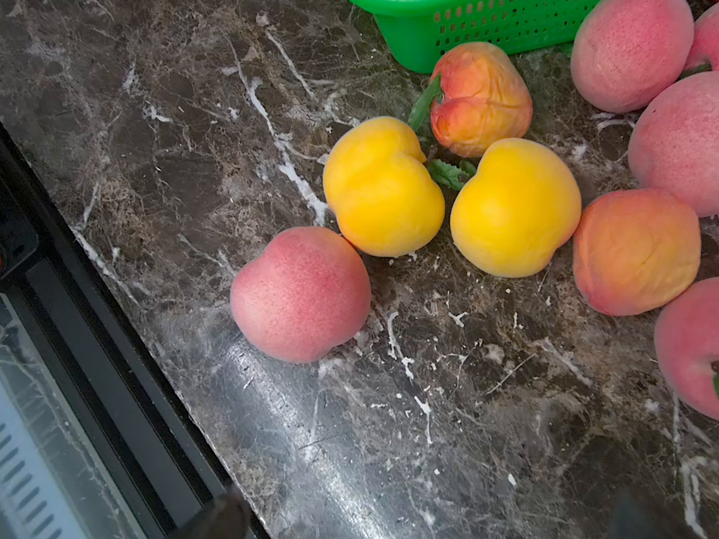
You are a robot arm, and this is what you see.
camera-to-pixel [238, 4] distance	397 millimeters
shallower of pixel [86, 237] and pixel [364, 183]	Pixel [364, 183]
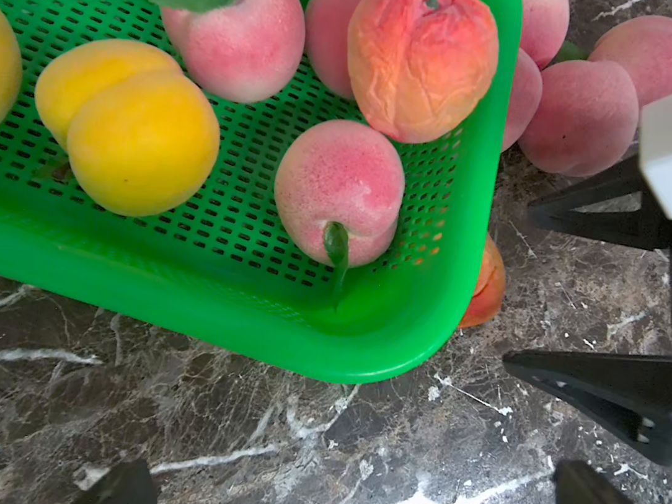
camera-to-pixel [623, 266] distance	340 millimeters
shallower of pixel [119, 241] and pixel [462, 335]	Pixel [119, 241]
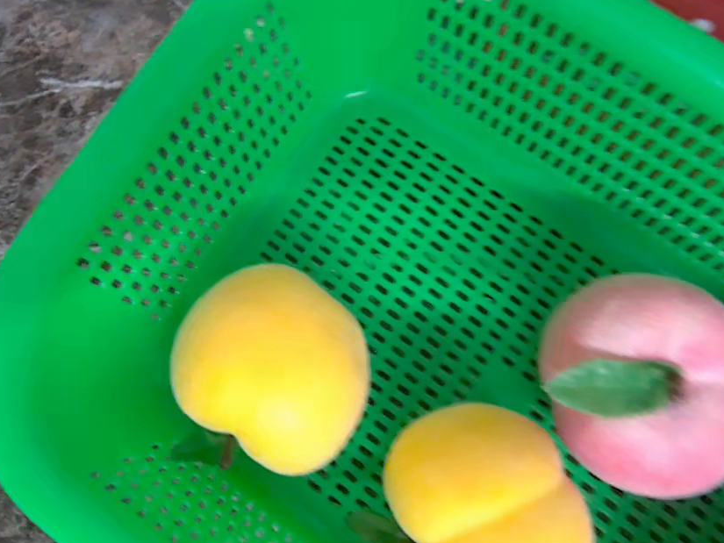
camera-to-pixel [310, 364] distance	222 millimeters
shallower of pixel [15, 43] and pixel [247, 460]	Pixel [247, 460]
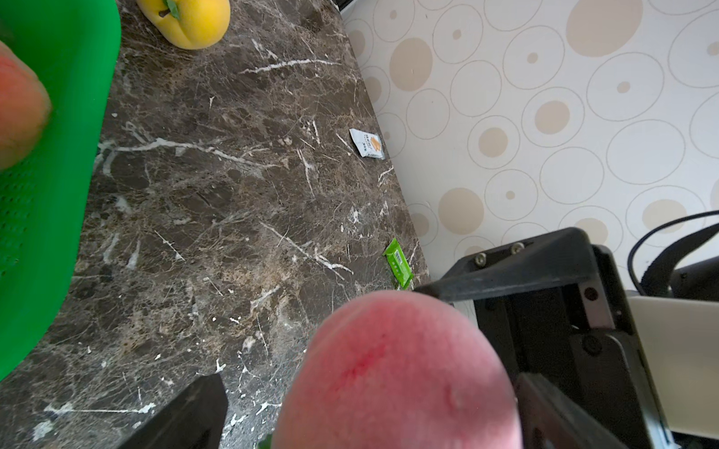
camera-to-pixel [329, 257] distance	444 millimeters
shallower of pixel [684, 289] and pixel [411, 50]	Pixel [684, 289]
